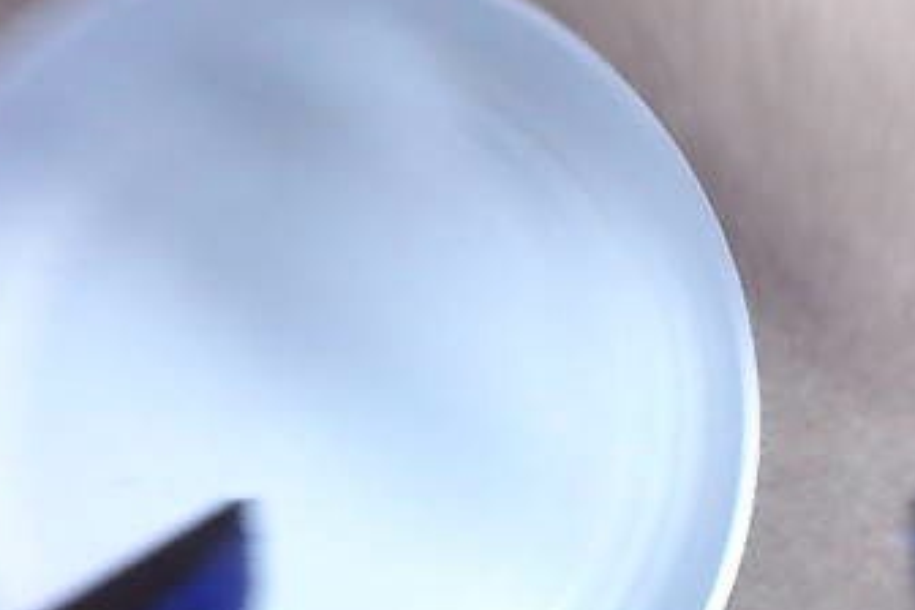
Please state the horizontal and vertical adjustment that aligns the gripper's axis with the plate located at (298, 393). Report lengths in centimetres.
Left by 6.6 centimetres, down by 4.9 centimetres
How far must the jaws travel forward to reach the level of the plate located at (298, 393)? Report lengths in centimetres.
14.5 centimetres
